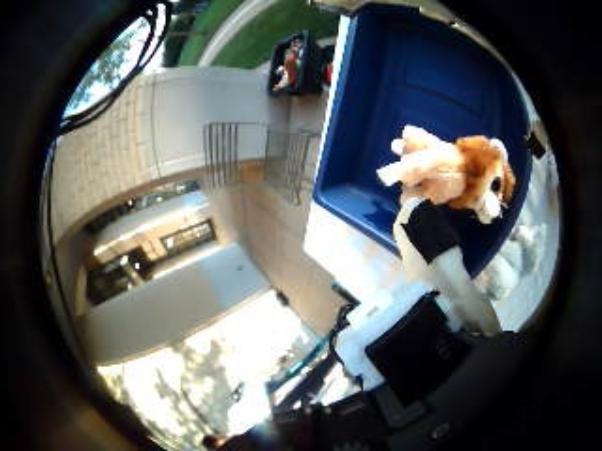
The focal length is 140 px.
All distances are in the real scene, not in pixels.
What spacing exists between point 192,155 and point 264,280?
317.4cm

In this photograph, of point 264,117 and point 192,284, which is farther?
point 192,284

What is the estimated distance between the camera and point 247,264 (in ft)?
12.051

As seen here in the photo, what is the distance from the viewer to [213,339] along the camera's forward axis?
6.419 ft

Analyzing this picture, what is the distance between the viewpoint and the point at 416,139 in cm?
9.5

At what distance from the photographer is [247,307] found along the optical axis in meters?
2.690

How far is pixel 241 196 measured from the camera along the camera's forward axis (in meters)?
2.693

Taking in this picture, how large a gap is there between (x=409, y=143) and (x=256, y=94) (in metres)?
1.361

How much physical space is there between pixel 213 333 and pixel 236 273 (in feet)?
5.245

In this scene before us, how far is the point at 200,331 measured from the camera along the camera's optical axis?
199.7cm

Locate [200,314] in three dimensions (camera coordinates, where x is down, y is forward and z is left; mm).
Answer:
(2043, 2314, 2163)

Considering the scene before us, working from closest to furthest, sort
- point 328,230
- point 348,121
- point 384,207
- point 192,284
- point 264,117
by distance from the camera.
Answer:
1. point 348,121
2. point 384,207
3. point 328,230
4. point 264,117
5. point 192,284

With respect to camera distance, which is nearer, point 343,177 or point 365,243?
point 343,177

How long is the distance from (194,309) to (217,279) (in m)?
0.962

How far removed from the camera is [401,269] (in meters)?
0.230

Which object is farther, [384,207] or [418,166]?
[384,207]

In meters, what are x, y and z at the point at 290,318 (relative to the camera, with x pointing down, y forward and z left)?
(2.070, 2.646, 0.182)

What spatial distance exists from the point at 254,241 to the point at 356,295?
2.868 m

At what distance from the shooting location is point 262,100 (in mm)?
962

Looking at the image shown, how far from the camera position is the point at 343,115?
0.145 meters

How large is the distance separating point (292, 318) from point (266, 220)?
7.097 ft

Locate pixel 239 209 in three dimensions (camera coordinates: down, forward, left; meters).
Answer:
(-0.273, 3.021, 1.329)

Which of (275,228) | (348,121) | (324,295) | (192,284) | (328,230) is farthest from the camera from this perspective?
(192,284)
